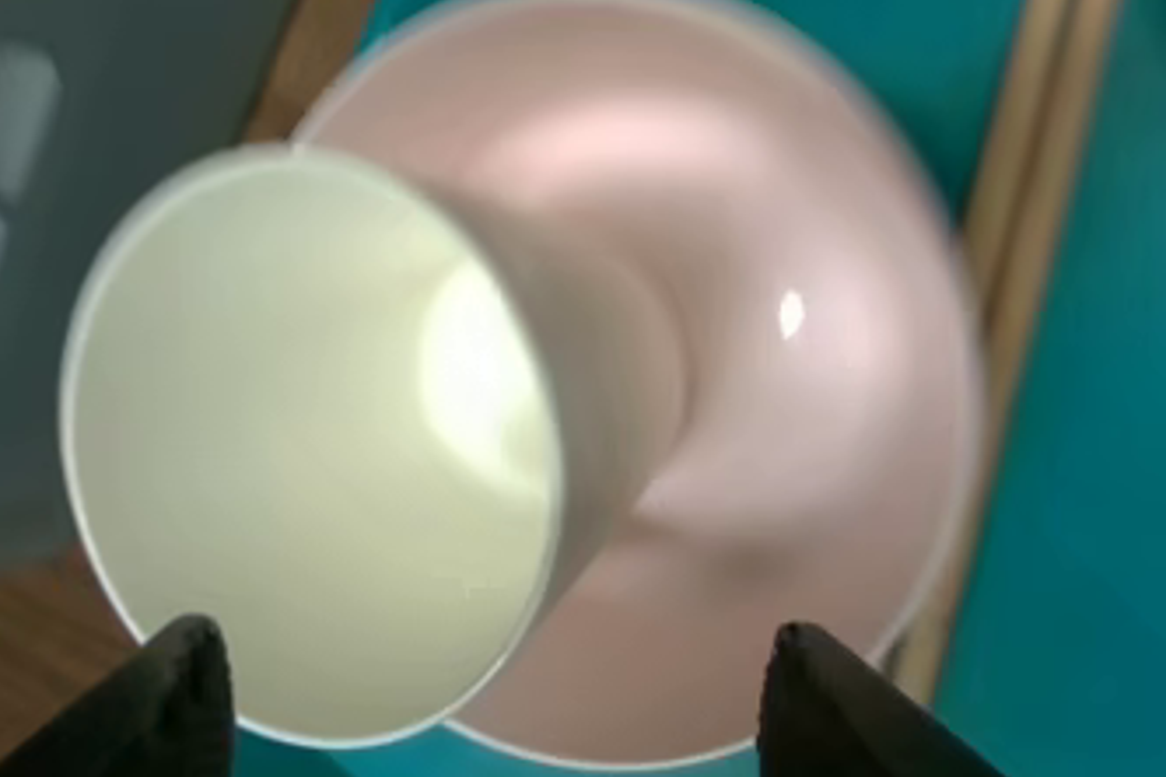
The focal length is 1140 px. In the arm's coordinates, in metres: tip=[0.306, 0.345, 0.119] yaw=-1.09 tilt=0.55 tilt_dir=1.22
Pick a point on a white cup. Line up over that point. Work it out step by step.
White cup: at (372, 411)
Spot straight below the gripper: (747, 443)
Gap right in the picture: about -0.056 m
Gap up in the picture: about 0.008 m
Picture right, in the arm's axes = (cos(yaw), sin(yaw)) = (cos(-1.09), sin(-1.09)) = (0.462, -0.887)
Picture up, in the arm's axes = (-sin(yaw), cos(yaw)) = (0.887, 0.462)
Move = gap right * picture right + gap up * picture up = -0.056 * (0.462, -0.887) + 0.008 * (0.887, 0.462) = (-0.019, 0.053) m
Target = tip + move = (0.306, 0.345) + (-0.019, 0.053) = (0.287, 0.398) m
Distance to move = sqrt((-0.019)^2 + 0.053^2) = 0.056 m
Lined up to begin with (within 0.02 m)? 0.056 >= 0.02, so no
